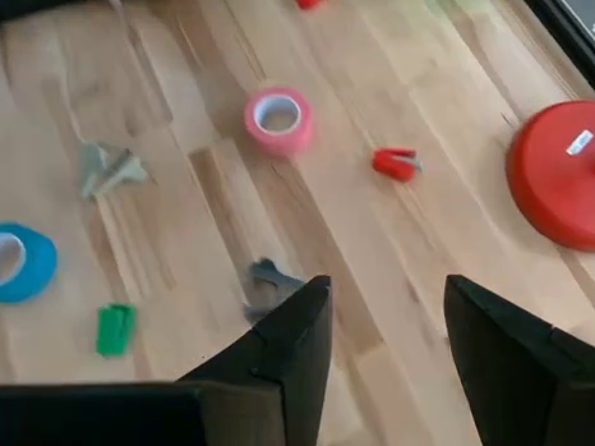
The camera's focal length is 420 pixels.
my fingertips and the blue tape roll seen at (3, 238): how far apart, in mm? 372 mm
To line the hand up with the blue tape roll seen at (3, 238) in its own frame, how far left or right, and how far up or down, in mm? 297 mm to the left, 75 mm down
